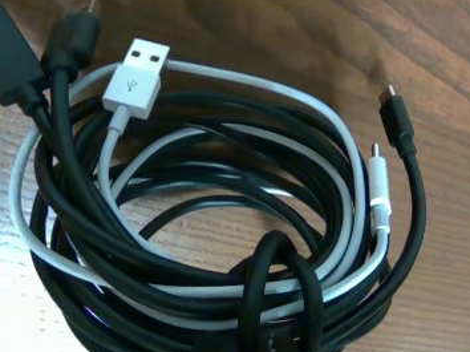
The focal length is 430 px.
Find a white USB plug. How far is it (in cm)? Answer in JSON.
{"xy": [133, 87], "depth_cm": 12.4}
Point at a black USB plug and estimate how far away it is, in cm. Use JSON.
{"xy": [0, 52], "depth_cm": 11.1}
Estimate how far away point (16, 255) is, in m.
0.160
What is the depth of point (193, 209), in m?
0.170
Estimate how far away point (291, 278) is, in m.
0.112
